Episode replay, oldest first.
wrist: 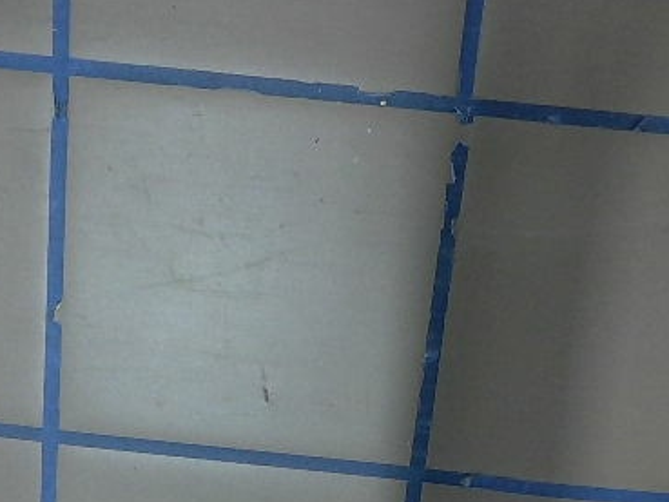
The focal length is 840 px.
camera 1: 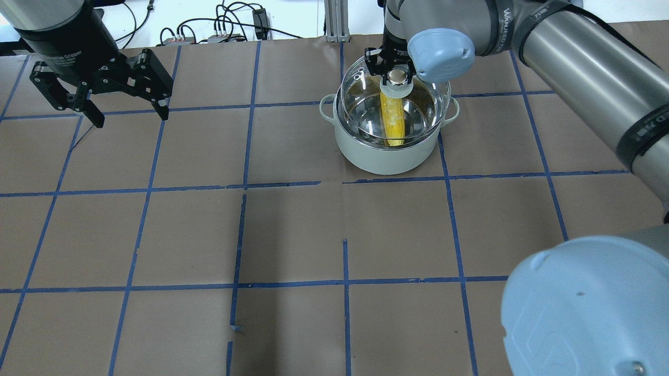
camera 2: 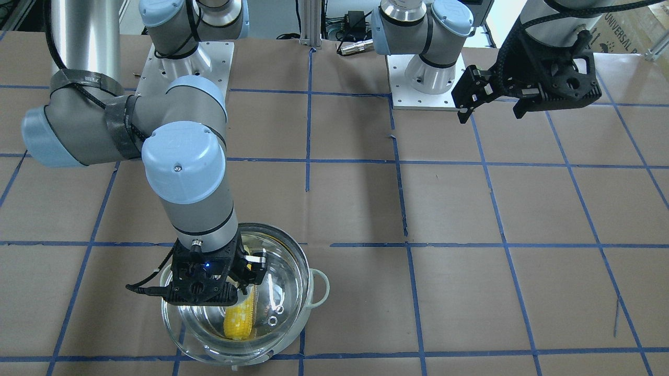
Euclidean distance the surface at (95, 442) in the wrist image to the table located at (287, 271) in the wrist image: 18 centimetres
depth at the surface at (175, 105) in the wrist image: 50 centimetres
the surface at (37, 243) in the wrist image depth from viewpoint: 53 centimetres
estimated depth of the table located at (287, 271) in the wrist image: 53 centimetres
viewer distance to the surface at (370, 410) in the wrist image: 55 centimetres
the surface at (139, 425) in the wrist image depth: 55 centimetres
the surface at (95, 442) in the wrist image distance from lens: 56 centimetres
